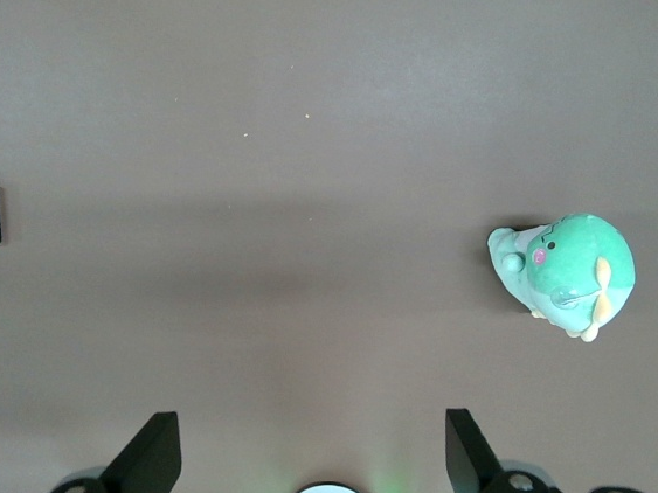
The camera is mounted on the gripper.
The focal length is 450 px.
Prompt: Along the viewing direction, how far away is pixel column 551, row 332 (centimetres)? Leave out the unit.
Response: 62.8

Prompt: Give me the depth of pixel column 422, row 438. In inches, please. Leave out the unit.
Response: 26.8

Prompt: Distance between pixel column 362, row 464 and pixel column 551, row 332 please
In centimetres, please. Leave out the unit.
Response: 34.8

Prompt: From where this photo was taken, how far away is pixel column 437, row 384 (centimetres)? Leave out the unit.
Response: 65.7

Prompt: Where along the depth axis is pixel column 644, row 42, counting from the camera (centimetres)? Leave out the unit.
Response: 53.3

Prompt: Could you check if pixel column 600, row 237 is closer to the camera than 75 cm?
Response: yes

